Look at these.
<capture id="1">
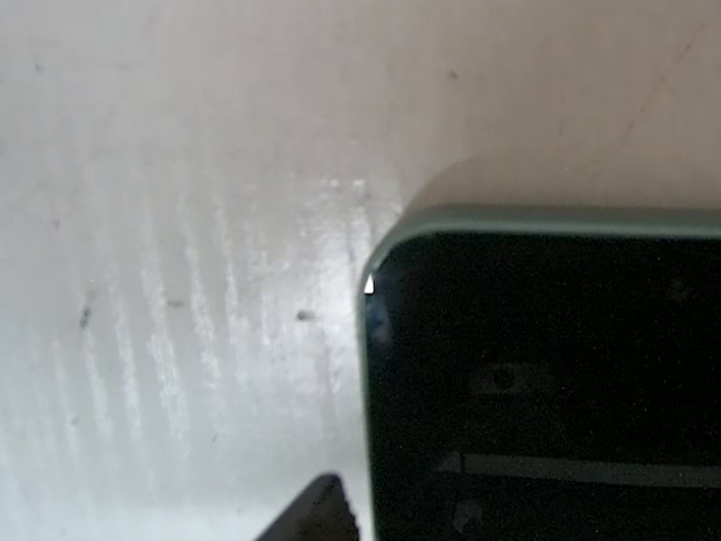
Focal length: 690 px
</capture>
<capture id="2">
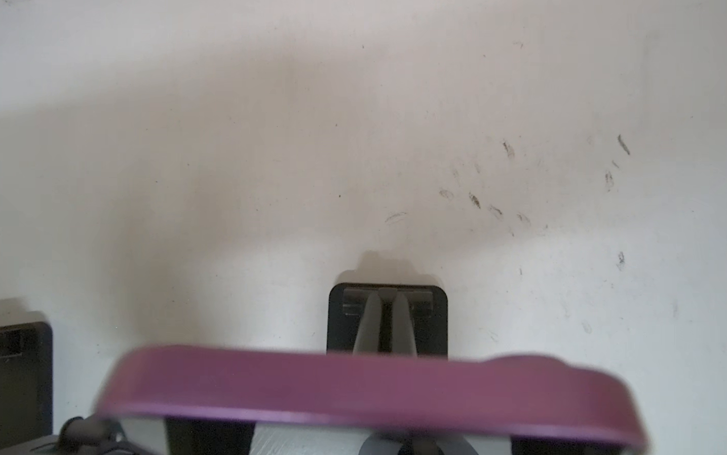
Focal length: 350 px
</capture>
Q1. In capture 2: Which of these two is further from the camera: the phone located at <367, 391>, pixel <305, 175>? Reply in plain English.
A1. Out of the phone located at <367, 391> and pixel <305, 175>, the one further from the camera is pixel <305, 175>.

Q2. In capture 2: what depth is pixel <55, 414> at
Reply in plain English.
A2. The camera depth at pixel <55, 414> is 21.2 cm.

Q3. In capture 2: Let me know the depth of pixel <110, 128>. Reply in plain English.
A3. The estimated depth of pixel <110, 128> from the camera is 24.1 cm.

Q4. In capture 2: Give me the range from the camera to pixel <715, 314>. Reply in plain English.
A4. The distance between the lens and pixel <715, 314> is 19.1 cm.

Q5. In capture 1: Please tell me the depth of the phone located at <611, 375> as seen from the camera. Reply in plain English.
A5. The phone located at <611, 375> is at a depth of 9.4 cm.

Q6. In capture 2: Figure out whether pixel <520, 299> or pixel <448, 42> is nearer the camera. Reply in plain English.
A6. Between pixel <448, 42> and pixel <520, 299>, the lens is nearest to pixel <520, 299>.

